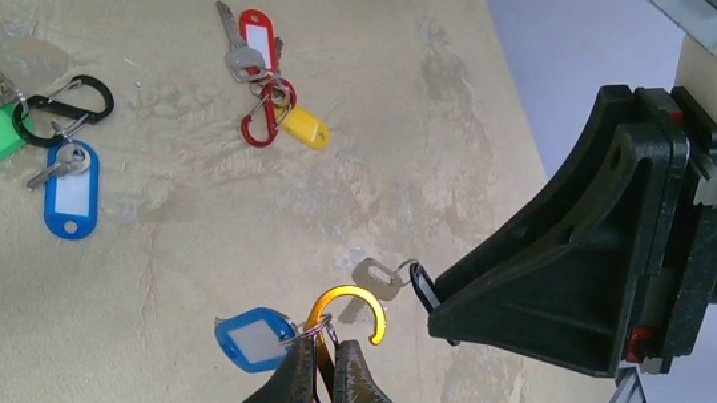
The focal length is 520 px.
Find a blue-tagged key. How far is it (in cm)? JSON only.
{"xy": [253, 339], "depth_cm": 16.7}
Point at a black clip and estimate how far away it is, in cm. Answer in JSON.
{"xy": [37, 101], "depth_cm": 23.3}
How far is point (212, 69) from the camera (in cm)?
31.0
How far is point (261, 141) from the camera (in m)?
0.324
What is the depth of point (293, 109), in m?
0.344
